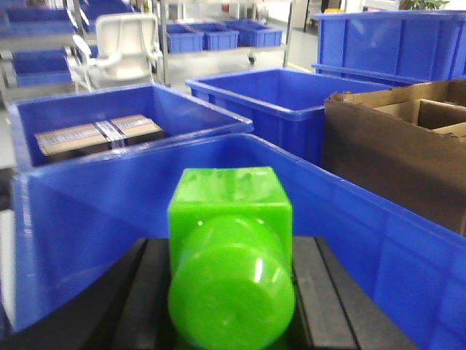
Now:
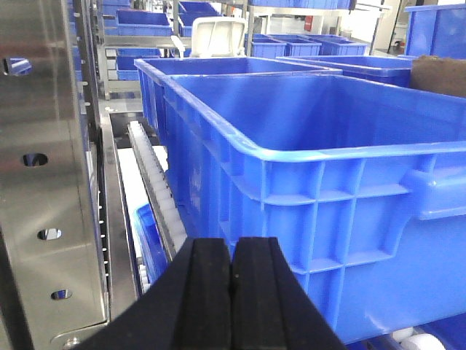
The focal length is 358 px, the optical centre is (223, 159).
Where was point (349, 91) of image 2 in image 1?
[261, 157]
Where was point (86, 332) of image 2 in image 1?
out of view
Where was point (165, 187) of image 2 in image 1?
hidden
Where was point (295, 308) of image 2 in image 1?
on the gripper
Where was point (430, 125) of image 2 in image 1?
[349, 224]
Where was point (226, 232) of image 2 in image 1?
out of view
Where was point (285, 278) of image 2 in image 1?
on the gripper
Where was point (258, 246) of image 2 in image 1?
on the gripper
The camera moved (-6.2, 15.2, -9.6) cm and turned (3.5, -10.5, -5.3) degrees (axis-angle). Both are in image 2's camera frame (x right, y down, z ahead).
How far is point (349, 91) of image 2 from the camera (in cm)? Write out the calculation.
In image 1: (261, 157)
Lens distortion: small
Corrected for the turn = (261, 157) rotated by (-3.5, 10.5, 5.3) degrees = (328, 186)
Parallax in y = 186 - 91 = 95 px
Pixels from centre = 186 - 159 = 27 px
Depth = (focal length * move down - pixels from centre * move ahead) / parallax = (358 * 15.2 - 27 * (-9.6)) / 95 = (5441.6 - (-259.2)) / 95 = 5700.8 / 95 = 60.0 cm
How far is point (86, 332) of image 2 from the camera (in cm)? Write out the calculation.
In image 1: out of view, so can't triangulate
Depth by eye: about 25.3 cm
